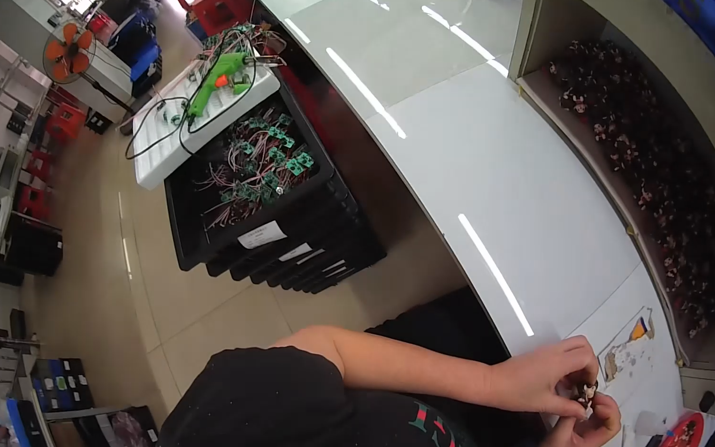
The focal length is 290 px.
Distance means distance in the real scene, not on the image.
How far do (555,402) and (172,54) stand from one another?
2.788m

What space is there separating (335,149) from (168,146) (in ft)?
2.384

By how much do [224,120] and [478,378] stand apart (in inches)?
21.87

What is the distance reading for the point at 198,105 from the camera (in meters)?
0.457

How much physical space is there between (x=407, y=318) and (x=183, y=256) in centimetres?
40.2

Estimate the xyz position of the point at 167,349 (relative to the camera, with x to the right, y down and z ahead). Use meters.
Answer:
(-1.014, 0.668, 1.213)

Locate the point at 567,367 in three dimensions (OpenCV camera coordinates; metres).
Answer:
(0.205, 0.135, 0.202)

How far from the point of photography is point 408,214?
3.295 feet

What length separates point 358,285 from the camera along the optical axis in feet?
3.447

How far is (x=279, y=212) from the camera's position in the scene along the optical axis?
0.443 m

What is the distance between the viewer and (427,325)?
0.427 m

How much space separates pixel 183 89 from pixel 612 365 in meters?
0.920

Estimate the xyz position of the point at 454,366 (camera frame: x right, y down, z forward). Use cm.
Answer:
(10.5, 15.1, 27.3)

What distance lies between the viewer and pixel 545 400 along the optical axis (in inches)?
8.16

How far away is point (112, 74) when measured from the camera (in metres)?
1.390

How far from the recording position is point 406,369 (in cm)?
27.3

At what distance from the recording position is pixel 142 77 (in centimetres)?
170.8
